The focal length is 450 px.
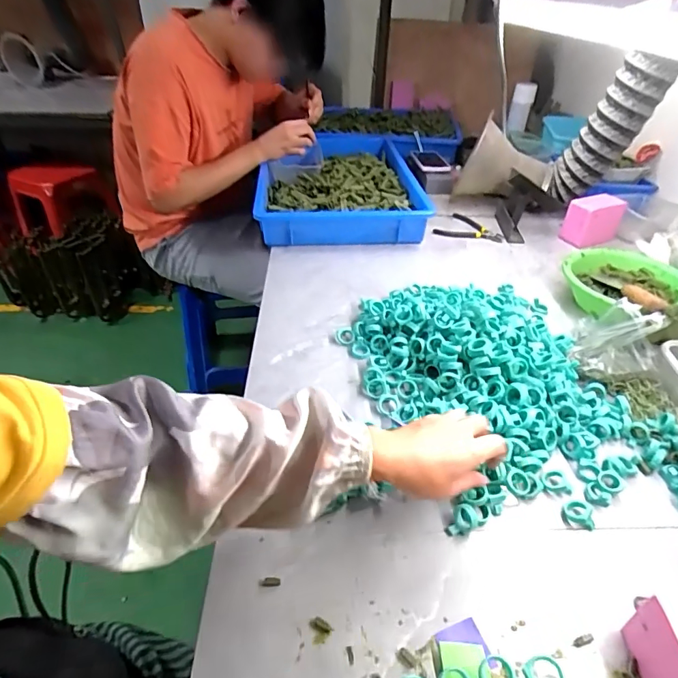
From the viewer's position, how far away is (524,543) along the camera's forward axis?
0.46 meters

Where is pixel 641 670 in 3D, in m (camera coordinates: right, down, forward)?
(0.240, 0.263, 0.355)

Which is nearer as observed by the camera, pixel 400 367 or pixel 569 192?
pixel 400 367

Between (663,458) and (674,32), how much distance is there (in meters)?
0.87

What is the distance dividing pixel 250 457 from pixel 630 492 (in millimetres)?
436

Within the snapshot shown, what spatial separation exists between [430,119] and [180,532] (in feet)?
4.99

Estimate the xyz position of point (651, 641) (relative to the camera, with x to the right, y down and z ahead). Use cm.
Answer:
(24.6, 23.8, 35.1)

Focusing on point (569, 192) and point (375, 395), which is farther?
point (569, 192)

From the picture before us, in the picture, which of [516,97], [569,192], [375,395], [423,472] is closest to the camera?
[423,472]

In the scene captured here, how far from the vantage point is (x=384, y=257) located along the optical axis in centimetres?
95.6

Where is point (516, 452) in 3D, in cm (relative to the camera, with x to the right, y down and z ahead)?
(20.6, 13.2, 51.8)

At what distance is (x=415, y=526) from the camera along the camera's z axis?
46.3cm

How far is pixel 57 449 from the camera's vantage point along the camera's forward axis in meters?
0.27

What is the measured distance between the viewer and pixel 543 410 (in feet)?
1.80

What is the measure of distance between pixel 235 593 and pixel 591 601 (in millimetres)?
324

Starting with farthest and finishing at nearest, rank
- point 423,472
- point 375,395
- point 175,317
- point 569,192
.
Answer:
1. point 175,317
2. point 569,192
3. point 375,395
4. point 423,472

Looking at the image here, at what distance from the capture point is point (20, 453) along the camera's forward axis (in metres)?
0.25

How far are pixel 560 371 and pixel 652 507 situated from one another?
182mm

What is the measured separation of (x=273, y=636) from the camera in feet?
1.24

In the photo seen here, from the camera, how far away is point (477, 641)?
0.38m

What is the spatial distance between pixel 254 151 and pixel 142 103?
27.6cm

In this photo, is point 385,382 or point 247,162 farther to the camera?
point 247,162

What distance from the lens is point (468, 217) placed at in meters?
1.10
